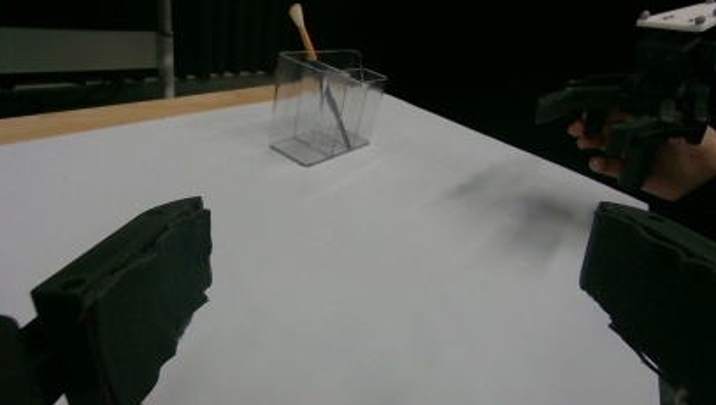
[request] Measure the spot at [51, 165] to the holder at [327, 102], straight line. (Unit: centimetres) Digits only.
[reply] 24.0
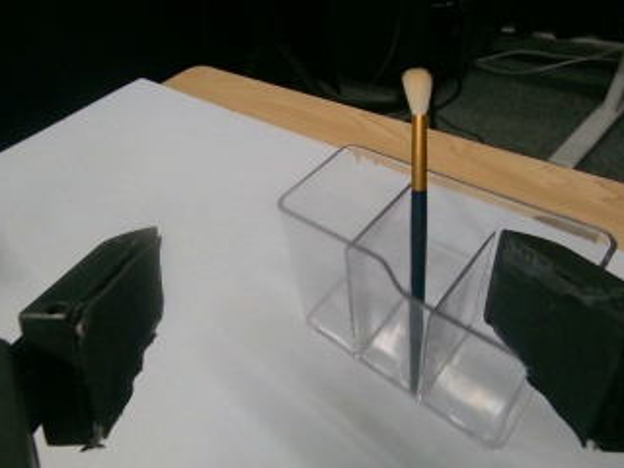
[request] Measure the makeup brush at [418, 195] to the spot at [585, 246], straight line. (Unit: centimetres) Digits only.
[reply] 7.0
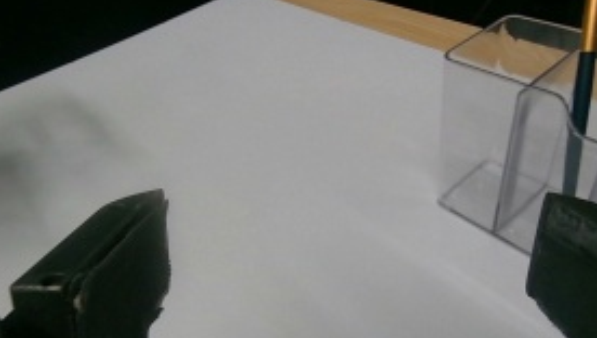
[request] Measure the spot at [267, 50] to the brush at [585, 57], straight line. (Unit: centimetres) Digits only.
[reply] 33.1
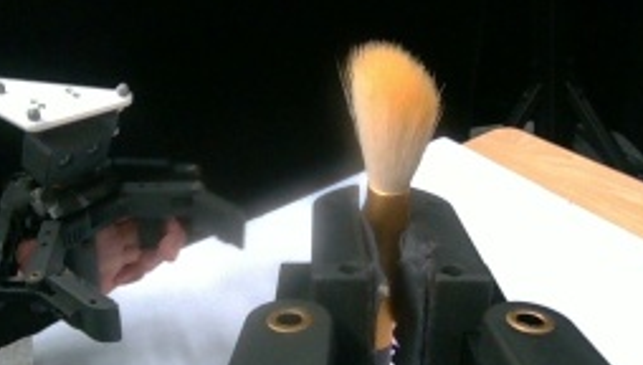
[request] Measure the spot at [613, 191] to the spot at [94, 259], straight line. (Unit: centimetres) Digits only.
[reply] 48.6
